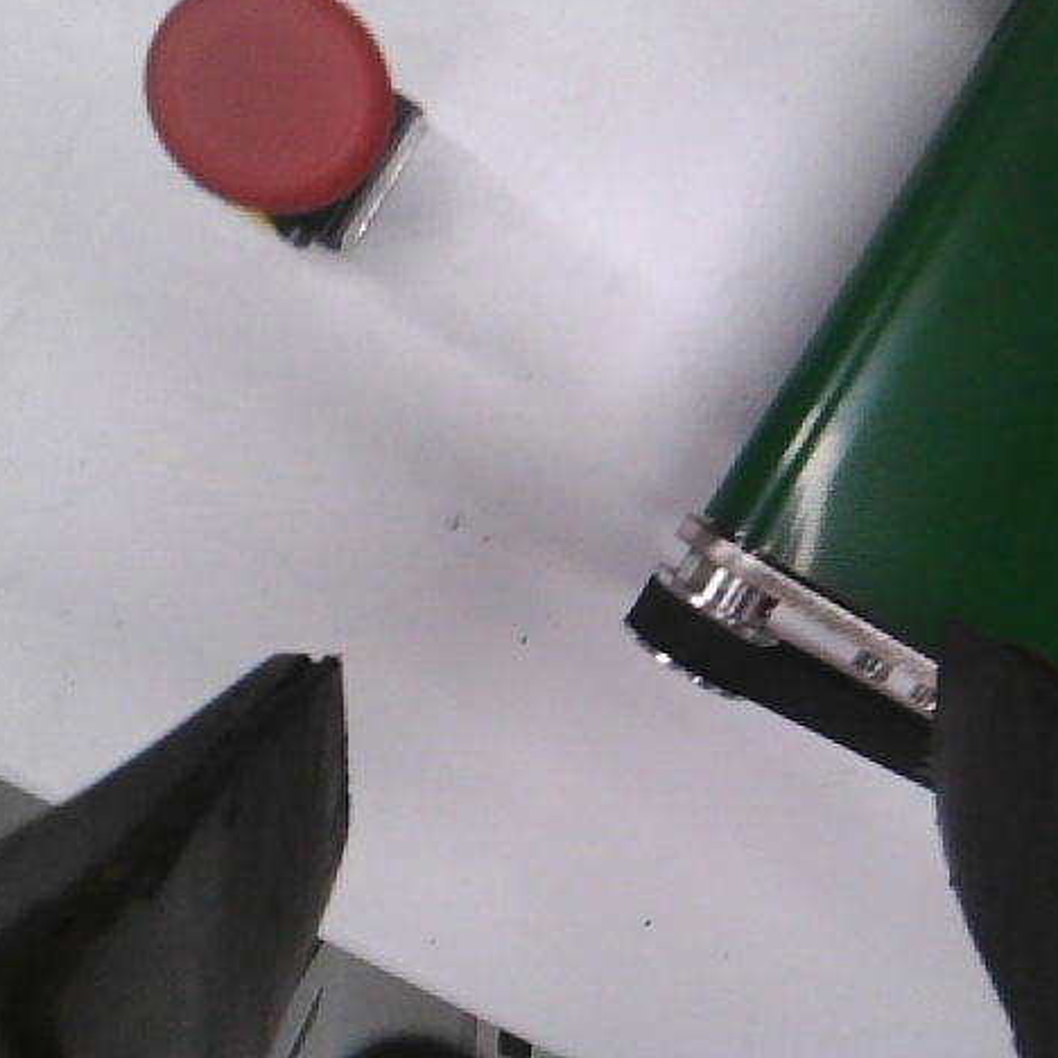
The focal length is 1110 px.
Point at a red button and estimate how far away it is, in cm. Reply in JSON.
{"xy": [267, 84], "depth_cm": 17.5}
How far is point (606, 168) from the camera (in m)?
0.26
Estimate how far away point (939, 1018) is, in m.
0.30
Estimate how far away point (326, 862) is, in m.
0.11
